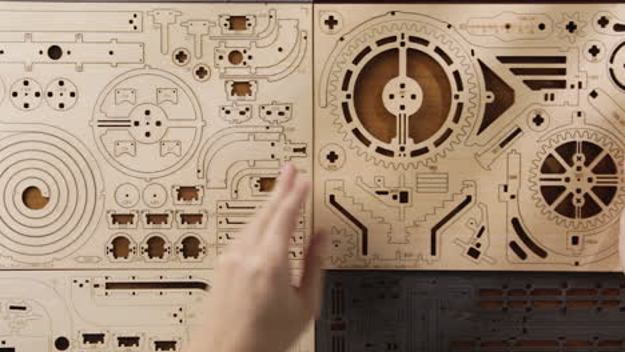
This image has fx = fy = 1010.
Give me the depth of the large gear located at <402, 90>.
92.7 cm
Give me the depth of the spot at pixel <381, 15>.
92.5 cm
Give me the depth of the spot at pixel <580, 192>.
92.3 cm
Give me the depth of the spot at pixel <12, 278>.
93.6 cm
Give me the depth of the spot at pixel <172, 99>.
93.1 cm
